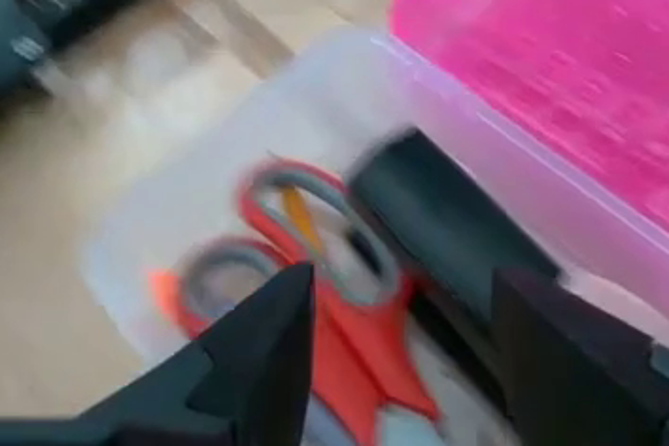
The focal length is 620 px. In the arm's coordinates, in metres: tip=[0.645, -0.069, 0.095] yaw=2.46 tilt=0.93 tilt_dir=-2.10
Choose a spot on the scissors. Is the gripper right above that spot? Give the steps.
Scissors: pixel (354, 337)
Going straight down, the gripper lands at: (449, 395)
Error right in the picture ≈ -0.024 m
Error up in the picture ≈ 0.013 m
Picture right, in the arm's axes = (cos(yaw), sin(yaw)) = (cos(2.46), sin(2.46)) = (-0.777, 0.630)
Picture up, in the arm's axes = (-sin(yaw), cos(yaw)) = (-0.630, -0.777)
Move = error right × picture right + error up × picture up = -0.024 × (-0.777, 0.630) + 0.013 × (-0.630, -0.777) = (0.010, -0.025) m
Goal = tip + move = (0.645, -0.069) + (0.010, -0.025) = (0.655, -0.094) m
Distance to move = √(0.010² + (-0.025)²) = 0.027 m
Lined up (within 0.02 m)? 0.027 ≥ 0.02, so no
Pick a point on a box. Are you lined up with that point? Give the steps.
Box: pixel (159, 250)
Going straight down, the gripper lands at: (449, 395)
Error right in the picture ≈ -0.095 m
Error up in the picture ≈ 0.050 m
Picture right, in the arm's axes = (cos(yaw), sin(yaw)) = (cos(2.46), sin(2.46)) = (-0.777, 0.630)
Picture up, in the arm's axes = (-sin(yaw), cos(yaw)) = (-0.630, -0.777)
Move = error right × picture right + error up × picture up = -0.095 × (-0.777, 0.630) + 0.050 × (-0.630, -0.777) = (0.042, -0.099) m
Goal = tip + move = (0.645, -0.069) + (0.042, -0.099) = (0.687, -0.168) m
Distance to move = √(0.042² + (-0.099)²) = 0.108 m
Lined up (within 0.02 m)? 0.108 ≥ 0.02, so no
